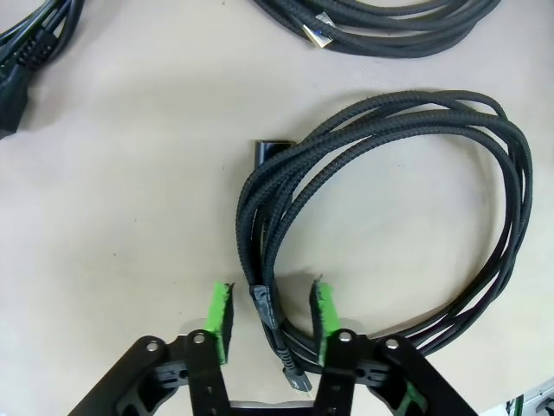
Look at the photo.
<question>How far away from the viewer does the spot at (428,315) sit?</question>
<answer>Roughly 0.181 m</answer>
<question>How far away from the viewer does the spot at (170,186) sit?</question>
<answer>Roughly 0.142 m</answer>
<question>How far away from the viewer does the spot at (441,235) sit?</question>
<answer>Roughly 0.160 m</answer>
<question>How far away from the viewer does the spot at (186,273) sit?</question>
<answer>Roughly 0.160 m</answer>
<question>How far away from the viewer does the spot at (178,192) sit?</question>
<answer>Roughly 0.144 m</answer>
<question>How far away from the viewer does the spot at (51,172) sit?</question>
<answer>Roughly 0.135 m</answer>
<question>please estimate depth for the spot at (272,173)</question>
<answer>Roughly 0.125 m</answer>
